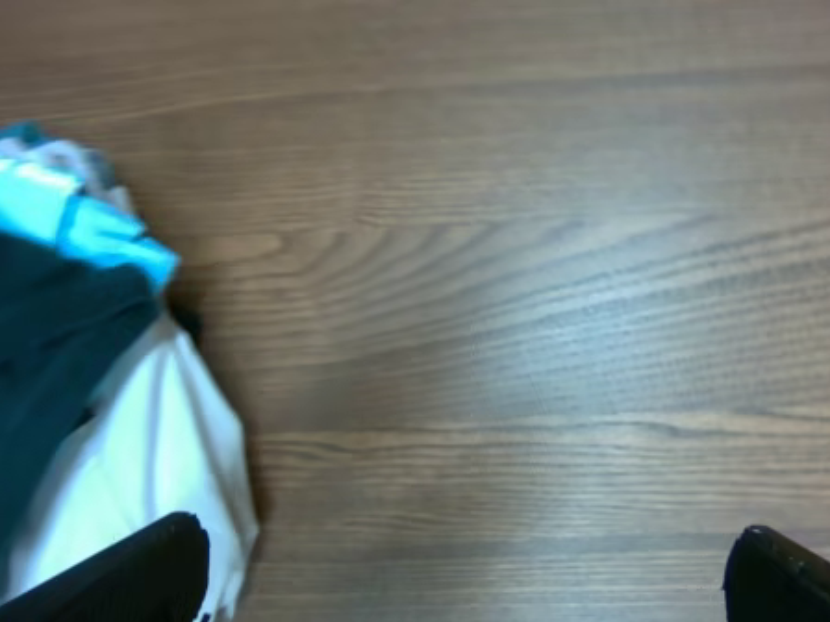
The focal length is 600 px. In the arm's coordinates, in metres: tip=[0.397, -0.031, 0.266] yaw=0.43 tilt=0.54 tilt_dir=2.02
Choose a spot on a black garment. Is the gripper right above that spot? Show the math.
Black garment: at (8, 321)
Where the gripper would land: (475, 428)
Offset right in the image ≈ -0.182 m
Offset up in the image ≈ 0.048 m
Image right, in the arm's axes = (cos(yaw), sin(yaw)) = (cos(0.43), sin(0.43)) = (0.909, 0.417)
Image up, in the arm's axes = (-sin(yaw), cos(yaw)) = (-0.417, 0.909)
Move = offset right × image right + offset up × image up = -0.182 × (0.909, 0.417) + 0.048 × (-0.417, 0.909) = (-0.185, -0.032) m
New position = tip + move = (0.397, -0.031) + (-0.185, -0.032) = (0.212, -0.063) m
Length of the move = √((-0.185)² + (-0.032)²) = 0.188 m
Lined up (within 0.02 m)? 0.188 ≥ 0.02, so no
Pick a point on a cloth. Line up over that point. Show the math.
Cloth: at (23, 197)
Where the gripper would land: (475, 428)
Offset right in the image ≈ -0.190 m
Offset up in the image ≈ 0.101 m
Image right, in the arm's axes = (cos(yaw), sin(yaw)) = (cos(0.43), sin(0.43)) = (0.909, 0.417)
Image up, in the arm's axes = (-sin(yaw), cos(yaw)) = (-0.417, 0.909)
Move = offset right × image right + offset up × image up = -0.190 × (0.909, 0.417) + 0.101 × (-0.417, 0.909) = (-0.215, 0.013) m
New position = tip + move = (0.397, -0.031) + (-0.215, 0.013) = (0.182, -0.018) m
Length of the move = √((-0.215)² + 0.013²) = 0.215 m
Lined up already (within 0.02 m)? 0.215 ≥ 0.02, so no
